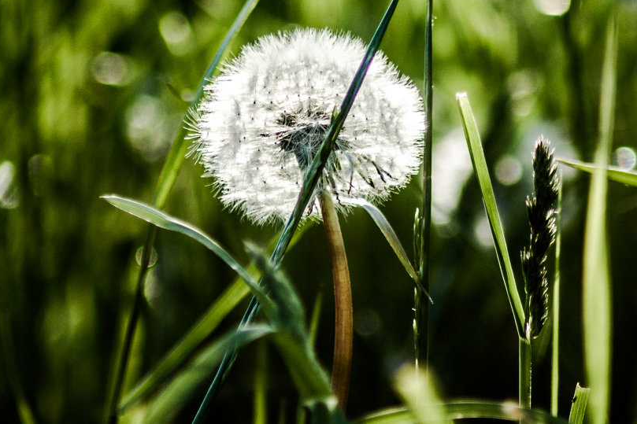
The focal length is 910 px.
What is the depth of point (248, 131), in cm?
21.2
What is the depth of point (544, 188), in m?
0.162
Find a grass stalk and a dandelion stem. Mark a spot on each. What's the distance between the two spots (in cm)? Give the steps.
Grass stalk: pixel (325, 154), depth ≈ 17.0 cm
Dandelion stem: pixel (339, 300), depth ≈ 17.4 cm
Gap across the image ≈ 2.8 cm
Depth gap = 17.4 - 17.0 = 0.4 cm
Distance = √(gap across the image² + depth gap²) = √(2.8² + 0.4²) = 2.8 cm
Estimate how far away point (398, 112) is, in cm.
21.4
